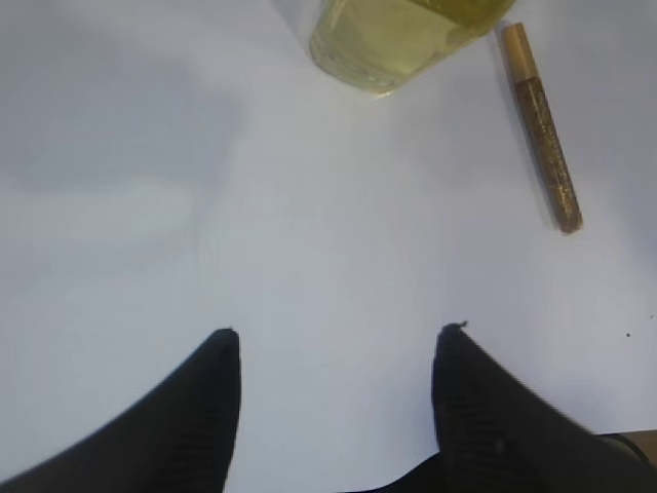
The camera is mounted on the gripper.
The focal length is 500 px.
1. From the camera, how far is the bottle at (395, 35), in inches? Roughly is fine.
8 in
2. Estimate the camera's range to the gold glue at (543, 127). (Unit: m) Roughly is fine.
0.30 m
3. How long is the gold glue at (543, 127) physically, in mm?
130 mm
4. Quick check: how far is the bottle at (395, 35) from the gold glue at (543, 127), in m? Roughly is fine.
0.15 m
